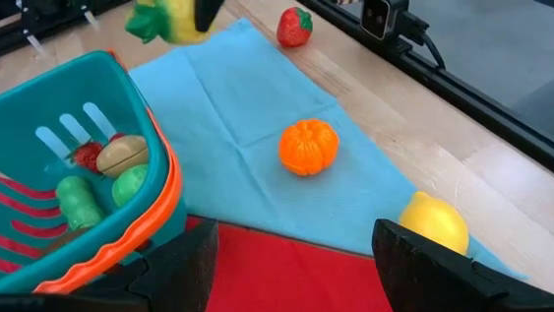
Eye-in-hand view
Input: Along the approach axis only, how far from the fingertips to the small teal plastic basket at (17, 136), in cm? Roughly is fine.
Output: 22 centimetres
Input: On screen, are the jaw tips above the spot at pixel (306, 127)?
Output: No
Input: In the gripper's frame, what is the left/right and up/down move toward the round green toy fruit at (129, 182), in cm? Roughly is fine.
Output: 13 centimetres to the left, 4 centimetres down
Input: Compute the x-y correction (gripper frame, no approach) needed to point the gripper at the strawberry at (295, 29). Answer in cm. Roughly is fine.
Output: 2 centimetres to the right, 10 centimetres up
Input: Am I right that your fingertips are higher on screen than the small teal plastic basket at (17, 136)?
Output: No
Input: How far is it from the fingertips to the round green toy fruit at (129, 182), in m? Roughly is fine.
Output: 0.20 metres
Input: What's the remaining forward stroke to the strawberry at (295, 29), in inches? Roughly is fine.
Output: 13 inches
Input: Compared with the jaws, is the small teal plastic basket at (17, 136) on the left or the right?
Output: Left
